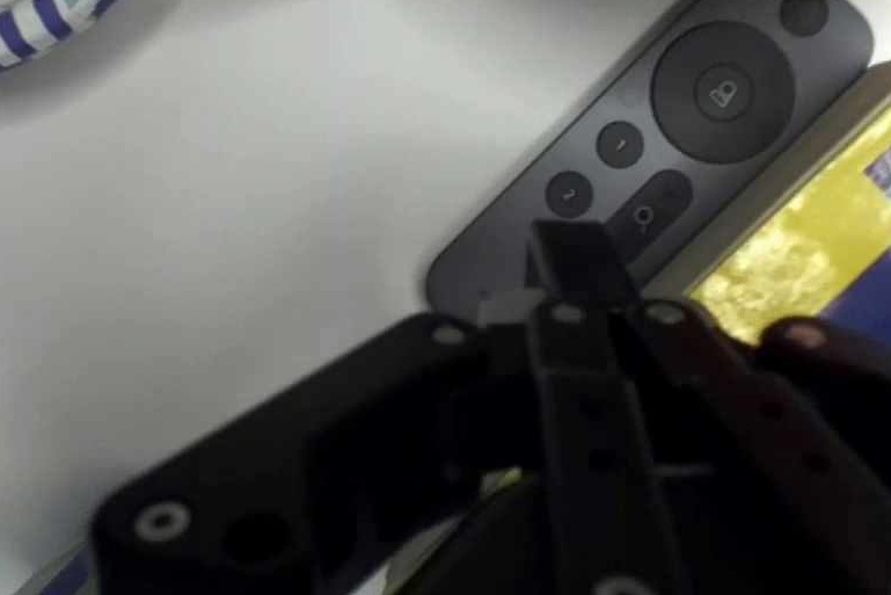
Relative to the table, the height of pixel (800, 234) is 4.6 cm.
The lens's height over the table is 24.6 cm.
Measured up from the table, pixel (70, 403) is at 0.0 cm.
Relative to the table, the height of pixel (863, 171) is 4.6 cm.
